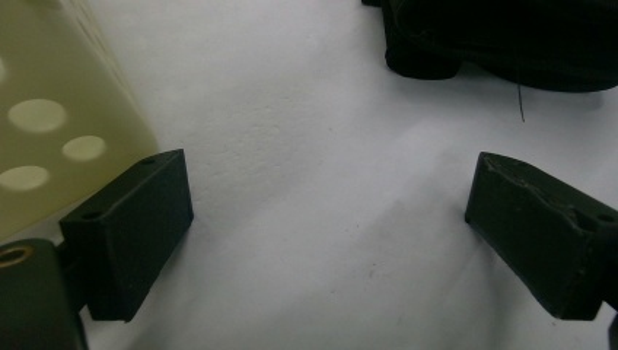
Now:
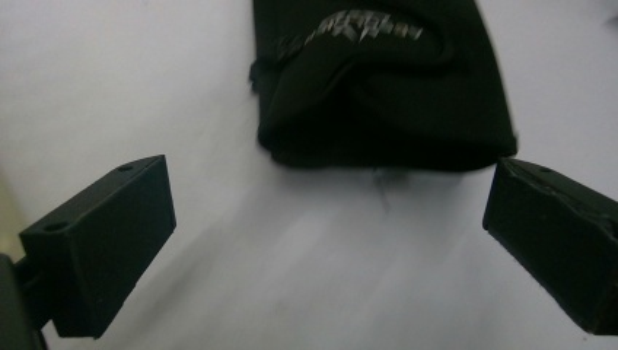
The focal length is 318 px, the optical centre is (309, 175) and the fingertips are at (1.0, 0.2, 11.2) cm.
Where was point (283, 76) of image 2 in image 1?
out of view
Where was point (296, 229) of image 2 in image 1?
[416, 136]
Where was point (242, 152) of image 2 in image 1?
[353, 56]
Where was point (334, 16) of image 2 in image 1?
out of view
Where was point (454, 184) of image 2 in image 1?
[594, 106]
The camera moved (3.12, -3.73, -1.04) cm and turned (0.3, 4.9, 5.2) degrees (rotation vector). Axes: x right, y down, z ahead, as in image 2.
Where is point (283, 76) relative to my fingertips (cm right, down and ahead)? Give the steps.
Match in image 1: out of view, so can't triangulate
Depth by eye ≈ 12.1 cm
Right of the camera = (x - centre x) · depth / focal length = (283 - 309) · 12.1 / 318 = -1.0 cm
Down from the camera = (y - centre y) · depth / focal length = (76 - 175) · 12.1 / 318 = -3.8 cm
From the fingertips = (right, down, depth) - fingertips = (-1.0, -3.8, 12.1) - (1.0, 0.2, 11.2) = (-2.0, -4.0, 0.9) cm
Between the fingers? no
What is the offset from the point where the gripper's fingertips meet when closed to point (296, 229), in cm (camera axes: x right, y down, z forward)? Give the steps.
Match in image 1: (416, 136)
Lens distortion: small
Without the rotation = (416, 136) rotated by (-0.3, -4.9, -5.2) degrees = (383, 131)
Disparity in y = 131 - 229 = -98 px
Pixels from centre = 131 - 175 = -44 px
Depth = (focal length · move down - pixels from centre · move ahead) / disparity = (318 · (-3.73) - (-44) · (-1.04)) / (-98) = (-1186.14 - 45.76) / (-98) = -1231.9 / (-98) = 12.6 cm
Right of the camera = (x - centre x) · depth / focal length = (296 - 309) · 12.6 / 318 = -0.5 cm
Down from the camera = (y - centre y) · depth / focal length = (229 - 175) · 12.6 / 318 = 2.1 cm
From the fingertips = (right, down, depth) - fingertips = (-0.5, 2.1, 12.6) - (1.0, 0.2, 11.2) = (-1.5, 1.9, 1.4) cm
Between the fingers? no
